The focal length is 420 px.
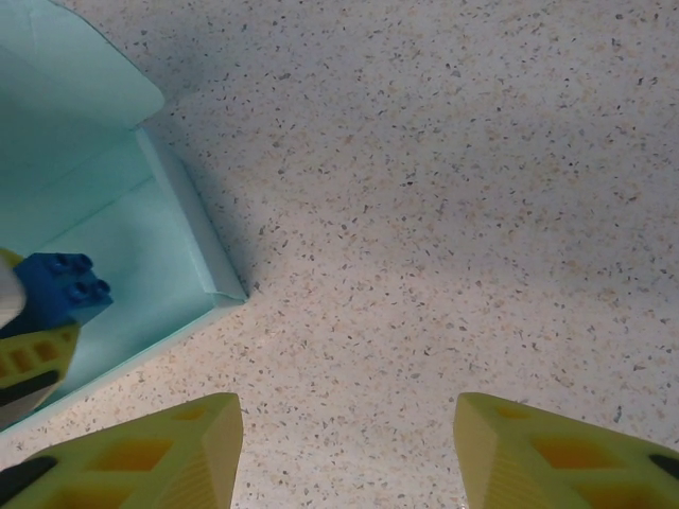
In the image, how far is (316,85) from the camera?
0.25 m

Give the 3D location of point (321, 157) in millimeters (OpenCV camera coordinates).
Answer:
(-11, -59, 241)

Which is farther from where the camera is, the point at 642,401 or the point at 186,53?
the point at 186,53

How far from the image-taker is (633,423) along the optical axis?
0.632ft

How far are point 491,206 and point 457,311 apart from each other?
0.192 feet

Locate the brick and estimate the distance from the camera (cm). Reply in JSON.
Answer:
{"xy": [62, 284], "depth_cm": 18.9}

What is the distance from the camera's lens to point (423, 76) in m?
0.24

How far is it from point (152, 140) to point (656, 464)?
0.23 metres

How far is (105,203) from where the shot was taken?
25.6 cm

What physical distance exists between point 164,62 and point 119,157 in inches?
3.32

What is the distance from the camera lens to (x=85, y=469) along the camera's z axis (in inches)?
2.44

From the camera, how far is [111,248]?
25.5 cm

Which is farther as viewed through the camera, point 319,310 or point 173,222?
point 173,222

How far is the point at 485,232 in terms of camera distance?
218 millimetres

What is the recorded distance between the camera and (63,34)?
147 millimetres

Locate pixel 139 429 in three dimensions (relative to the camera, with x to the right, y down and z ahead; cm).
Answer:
(-3.6, 3.1, 7.3)

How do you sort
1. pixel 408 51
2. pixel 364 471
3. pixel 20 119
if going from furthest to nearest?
pixel 408 51 → pixel 364 471 → pixel 20 119

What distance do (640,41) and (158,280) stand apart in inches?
11.75
